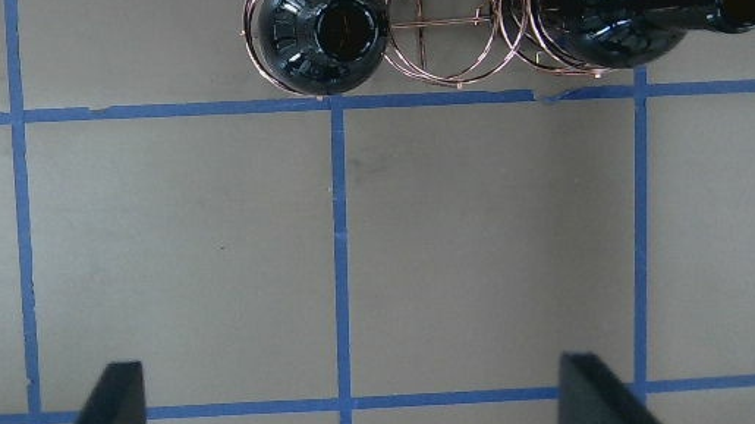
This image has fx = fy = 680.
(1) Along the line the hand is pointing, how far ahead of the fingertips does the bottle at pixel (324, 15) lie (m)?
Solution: The bottle at pixel (324, 15) is 0.114 m ahead.
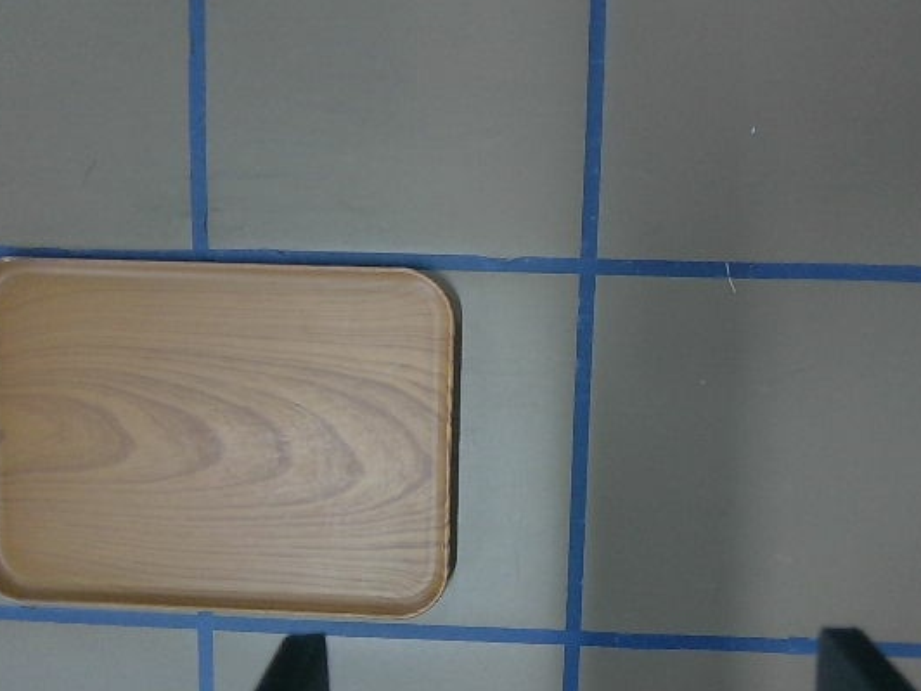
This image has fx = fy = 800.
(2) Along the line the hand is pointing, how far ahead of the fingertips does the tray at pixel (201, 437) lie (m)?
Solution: The tray at pixel (201, 437) is 0.354 m ahead.
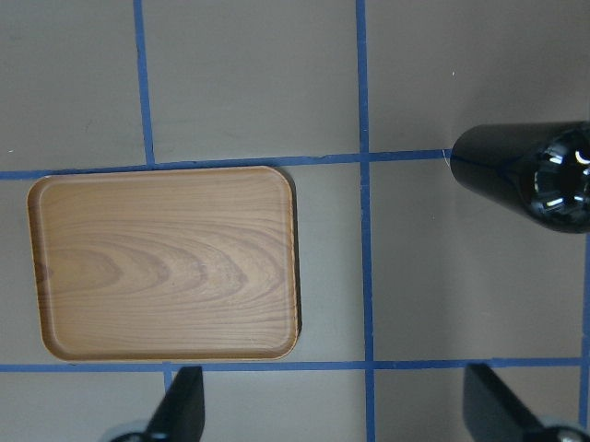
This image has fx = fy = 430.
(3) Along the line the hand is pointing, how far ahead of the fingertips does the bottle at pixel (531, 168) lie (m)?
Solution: The bottle at pixel (531, 168) is 0.129 m ahead.
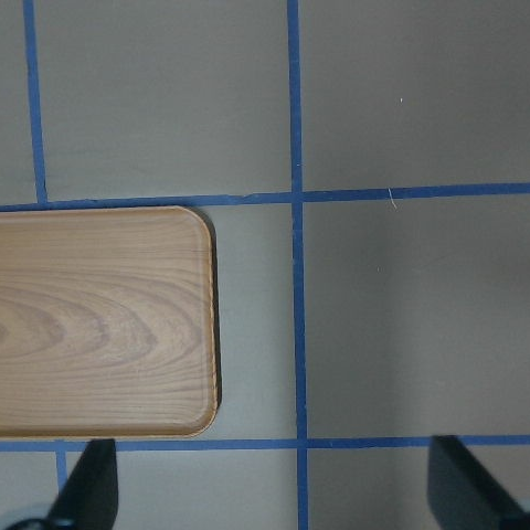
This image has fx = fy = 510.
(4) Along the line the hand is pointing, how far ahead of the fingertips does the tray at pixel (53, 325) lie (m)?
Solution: The tray at pixel (53, 325) is 0.340 m ahead.
